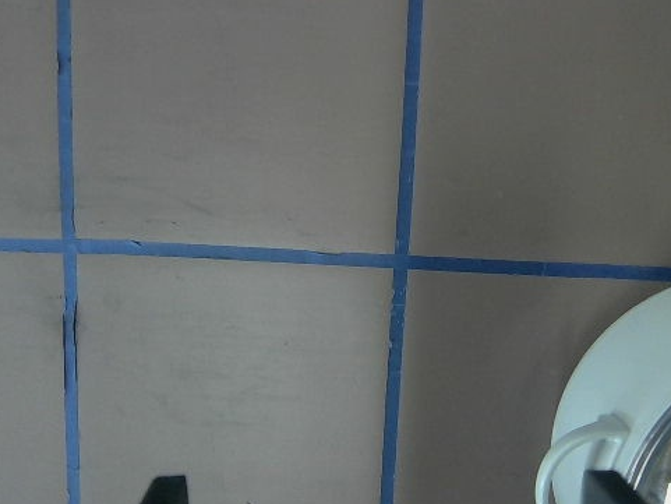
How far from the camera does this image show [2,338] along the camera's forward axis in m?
0.480

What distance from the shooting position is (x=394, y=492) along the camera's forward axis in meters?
0.475

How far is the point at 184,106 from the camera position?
0.445 meters

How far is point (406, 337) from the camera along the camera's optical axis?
0.457 m

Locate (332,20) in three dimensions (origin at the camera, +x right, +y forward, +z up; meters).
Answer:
(-0.002, 0.429, 0.154)

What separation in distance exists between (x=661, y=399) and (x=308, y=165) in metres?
0.256

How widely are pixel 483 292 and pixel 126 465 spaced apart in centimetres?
29.6

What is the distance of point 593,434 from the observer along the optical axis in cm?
33.4

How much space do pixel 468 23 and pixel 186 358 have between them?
0.304 meters

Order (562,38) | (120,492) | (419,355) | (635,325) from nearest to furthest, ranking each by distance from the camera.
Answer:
1. (635,325)
2. (562,38)
3. (419,355)
4. (120,492)

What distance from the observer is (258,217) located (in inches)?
17.81

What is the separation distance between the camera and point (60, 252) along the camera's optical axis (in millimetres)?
467

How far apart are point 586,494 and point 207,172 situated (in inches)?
14.06

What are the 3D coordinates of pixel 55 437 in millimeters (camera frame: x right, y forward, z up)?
(-213, 489, -141)

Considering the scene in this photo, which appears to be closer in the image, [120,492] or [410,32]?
[410,32]

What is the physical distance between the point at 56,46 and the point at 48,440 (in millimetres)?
290

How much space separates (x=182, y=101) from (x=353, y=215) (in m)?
0.142

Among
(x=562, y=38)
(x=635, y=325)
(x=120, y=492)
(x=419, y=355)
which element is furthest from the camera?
(x=120, y=492)

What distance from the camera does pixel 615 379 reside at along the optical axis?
1.214ft

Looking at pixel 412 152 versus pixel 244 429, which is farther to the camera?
pixel 244 429

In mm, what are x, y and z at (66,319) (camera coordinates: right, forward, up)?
(-198, 474, -49)

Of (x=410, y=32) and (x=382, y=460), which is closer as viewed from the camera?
(x=410, y=32)

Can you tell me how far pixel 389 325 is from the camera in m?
0.457
